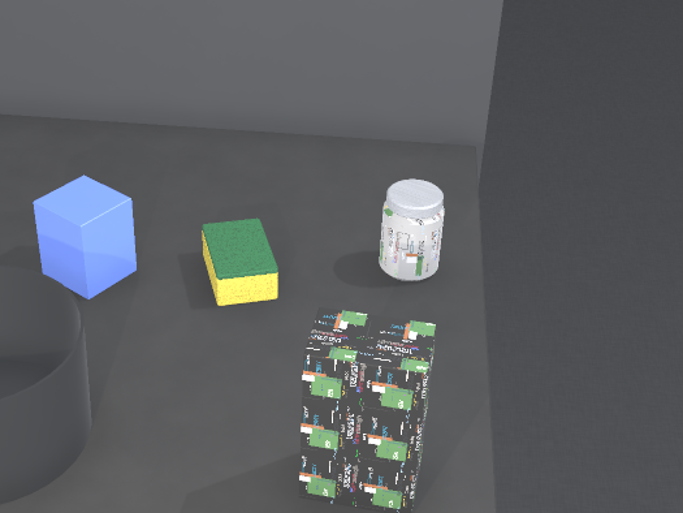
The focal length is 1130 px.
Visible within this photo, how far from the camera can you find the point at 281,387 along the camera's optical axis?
1094 millimetres

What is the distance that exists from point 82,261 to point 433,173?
485 millimetres

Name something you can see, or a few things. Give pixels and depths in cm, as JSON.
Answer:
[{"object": "jar", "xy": [411, 229], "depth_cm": 120.1}, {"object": "sponge", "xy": [240, 262], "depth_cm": 119.1}, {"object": "box", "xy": [364, 410], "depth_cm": 90.6}]

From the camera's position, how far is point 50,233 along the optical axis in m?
1.181

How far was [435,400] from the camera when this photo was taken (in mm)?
1089

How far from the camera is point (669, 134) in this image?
286.4 cm

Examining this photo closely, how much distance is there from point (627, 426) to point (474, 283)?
2.805 feet

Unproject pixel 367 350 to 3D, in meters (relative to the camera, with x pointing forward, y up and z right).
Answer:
(0.893, -0.074, 0.020)

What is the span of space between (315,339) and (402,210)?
0.325 m

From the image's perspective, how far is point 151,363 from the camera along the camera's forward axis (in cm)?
111.3

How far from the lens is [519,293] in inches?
90.07

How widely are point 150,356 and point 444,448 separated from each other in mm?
306

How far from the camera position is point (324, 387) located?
900 mm

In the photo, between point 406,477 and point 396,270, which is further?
point 396,270

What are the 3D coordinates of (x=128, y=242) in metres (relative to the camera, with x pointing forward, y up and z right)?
(1.210, 0.015, -0.229)

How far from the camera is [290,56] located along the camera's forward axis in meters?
1.446
